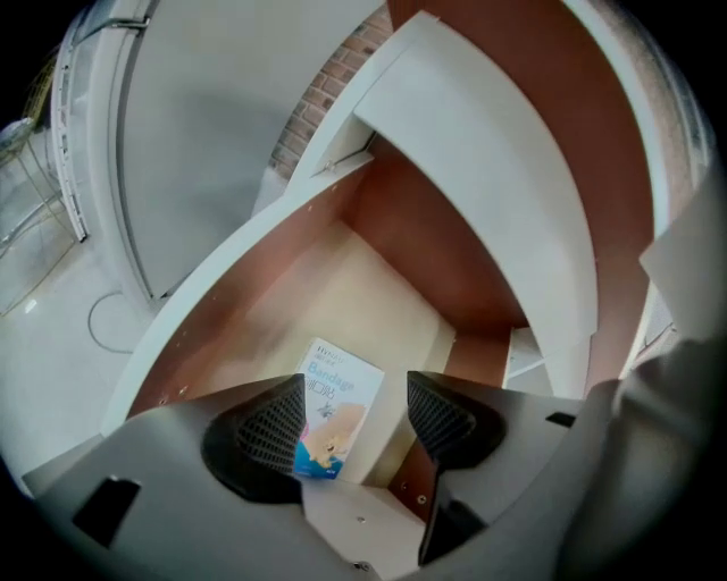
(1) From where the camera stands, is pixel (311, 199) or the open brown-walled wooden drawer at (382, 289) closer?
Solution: pixel (311, 199)
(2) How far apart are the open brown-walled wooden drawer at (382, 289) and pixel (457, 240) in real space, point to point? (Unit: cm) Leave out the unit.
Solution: 10.9
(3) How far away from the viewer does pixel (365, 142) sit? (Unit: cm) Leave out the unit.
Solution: 12.3
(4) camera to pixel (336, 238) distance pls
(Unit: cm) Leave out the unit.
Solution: 21.0
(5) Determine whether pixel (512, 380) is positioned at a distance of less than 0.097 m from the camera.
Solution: no
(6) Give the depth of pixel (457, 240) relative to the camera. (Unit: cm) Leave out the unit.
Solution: 15.6
